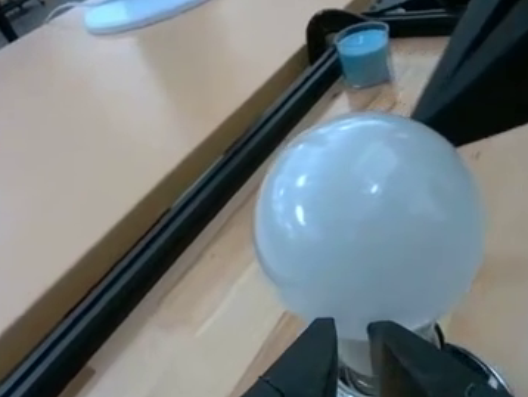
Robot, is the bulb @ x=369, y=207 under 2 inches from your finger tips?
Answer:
yes
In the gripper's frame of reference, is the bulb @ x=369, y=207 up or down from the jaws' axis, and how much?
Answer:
up by 1.1 inches
